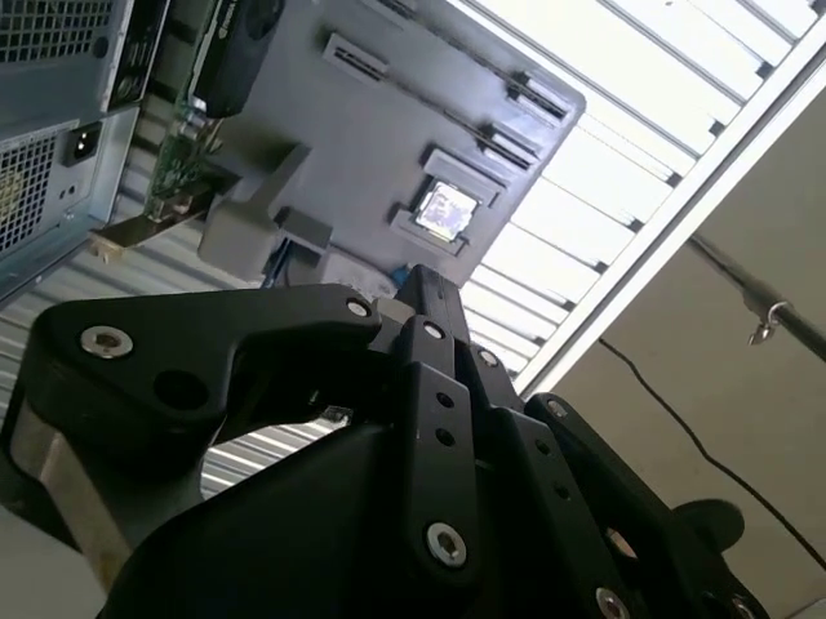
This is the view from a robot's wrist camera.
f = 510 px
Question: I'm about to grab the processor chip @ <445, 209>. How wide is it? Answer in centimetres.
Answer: It's about 3.5 centimeters across.

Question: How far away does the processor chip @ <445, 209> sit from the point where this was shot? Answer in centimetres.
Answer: That's 34.6 centimeters.

